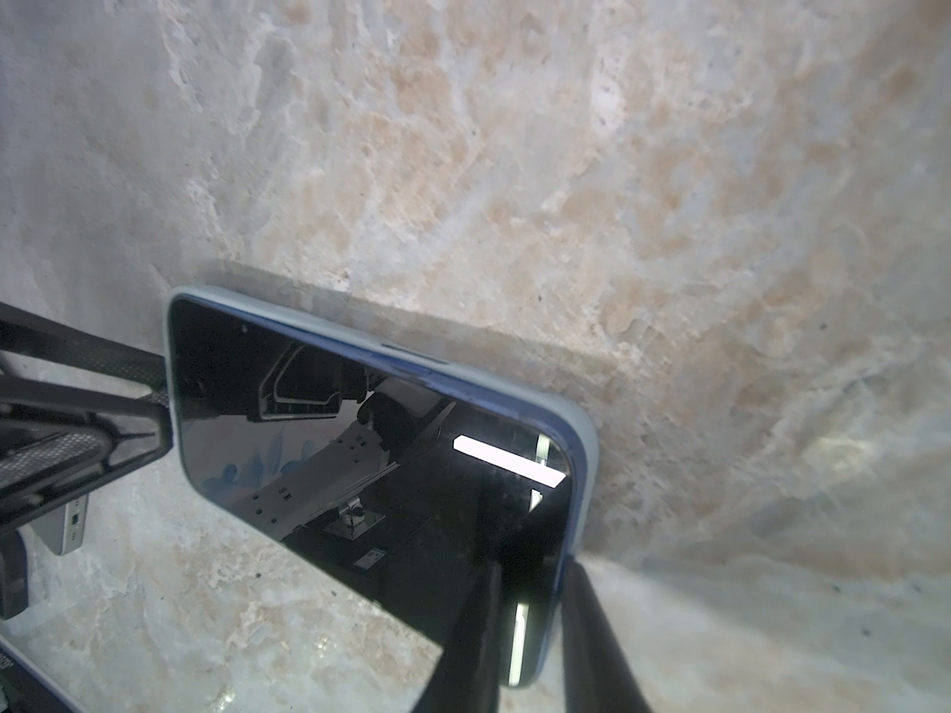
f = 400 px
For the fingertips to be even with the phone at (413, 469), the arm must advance 0.021 meters.
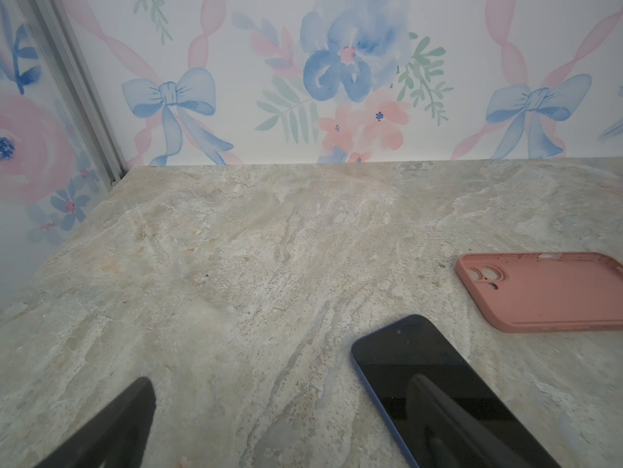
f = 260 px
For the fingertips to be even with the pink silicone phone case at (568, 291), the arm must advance 0.127 meters.
